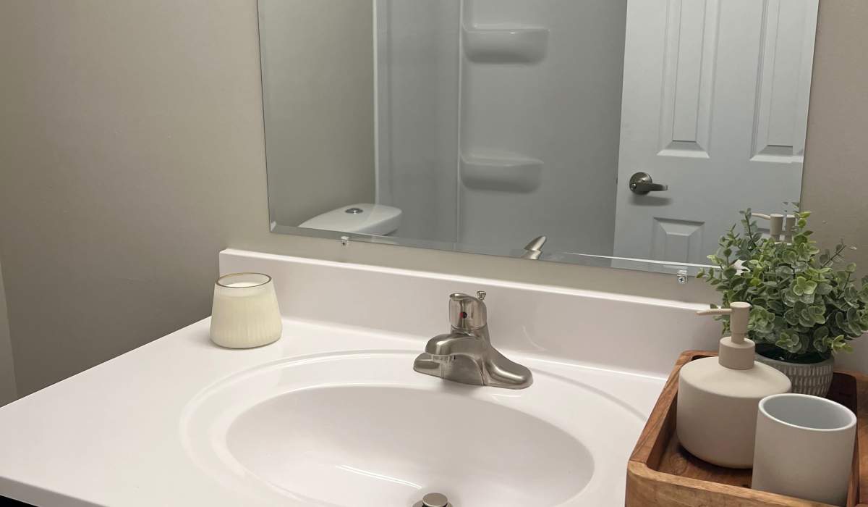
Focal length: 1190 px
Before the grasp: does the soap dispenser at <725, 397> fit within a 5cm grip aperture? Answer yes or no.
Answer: no
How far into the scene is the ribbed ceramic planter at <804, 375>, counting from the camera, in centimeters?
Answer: 123cm
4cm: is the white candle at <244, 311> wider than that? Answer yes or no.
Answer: yes
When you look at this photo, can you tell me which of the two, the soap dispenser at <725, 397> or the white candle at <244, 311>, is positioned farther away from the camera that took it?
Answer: the white candle
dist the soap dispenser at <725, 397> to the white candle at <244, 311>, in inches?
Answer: 25in
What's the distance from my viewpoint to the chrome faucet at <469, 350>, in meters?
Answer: 1.41m
